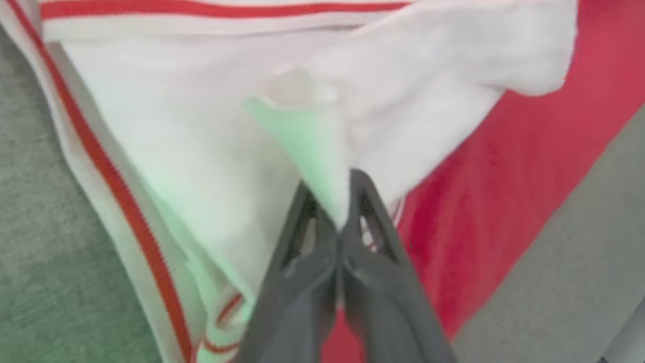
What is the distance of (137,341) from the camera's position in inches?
5.08

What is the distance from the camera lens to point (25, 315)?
0.12 meters

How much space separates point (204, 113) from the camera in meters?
0.13

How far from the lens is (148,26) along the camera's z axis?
0.13 meters

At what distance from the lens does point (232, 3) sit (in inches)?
5.87

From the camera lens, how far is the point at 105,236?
0.13 meters

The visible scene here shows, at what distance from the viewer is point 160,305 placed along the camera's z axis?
132mm

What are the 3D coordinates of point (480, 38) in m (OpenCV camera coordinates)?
(0.060, -0.054, 0.190)

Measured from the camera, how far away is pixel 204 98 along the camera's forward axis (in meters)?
0.14

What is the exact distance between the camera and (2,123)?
11.9 cm

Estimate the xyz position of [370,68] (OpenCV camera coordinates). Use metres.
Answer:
(0.015, -0.037, 0.168)
